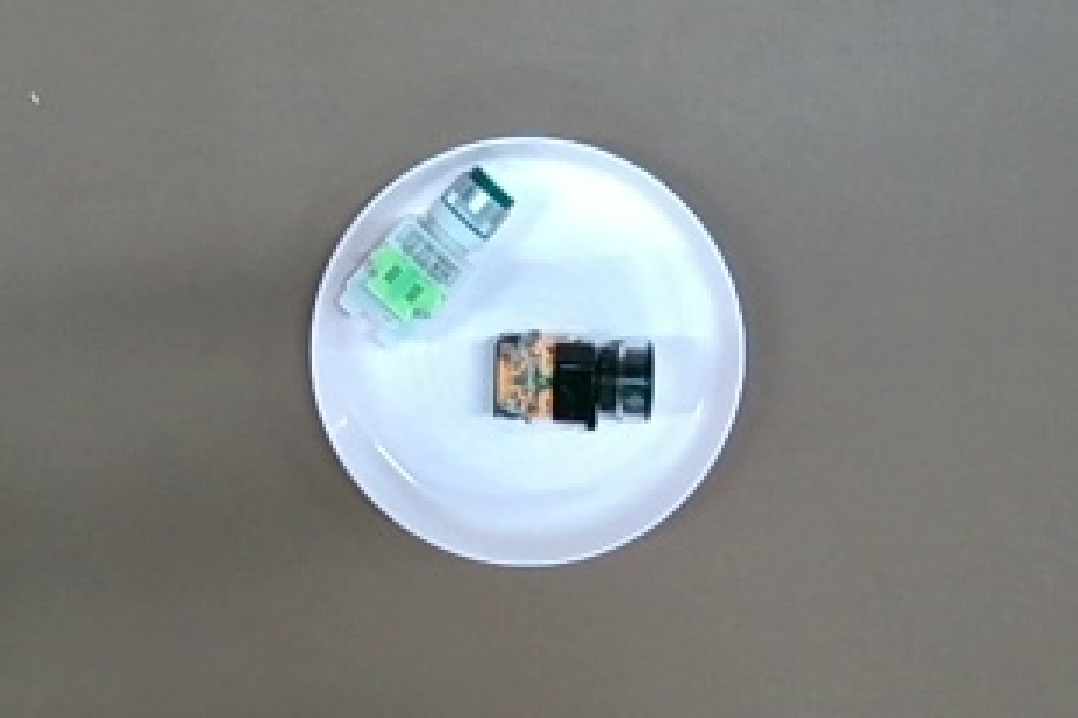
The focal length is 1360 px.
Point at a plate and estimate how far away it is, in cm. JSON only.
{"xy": [600, 260], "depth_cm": 58.6}
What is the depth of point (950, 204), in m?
0.583
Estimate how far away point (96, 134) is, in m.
0.592
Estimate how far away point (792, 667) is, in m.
0.609
